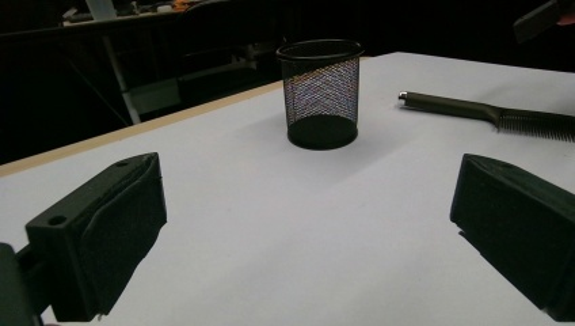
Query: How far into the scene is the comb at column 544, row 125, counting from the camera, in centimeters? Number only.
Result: 31.9
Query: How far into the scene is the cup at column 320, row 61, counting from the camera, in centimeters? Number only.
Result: 27.1
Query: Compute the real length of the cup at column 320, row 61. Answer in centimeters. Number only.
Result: 12.0
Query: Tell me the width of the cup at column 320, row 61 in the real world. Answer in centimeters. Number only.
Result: 7.6
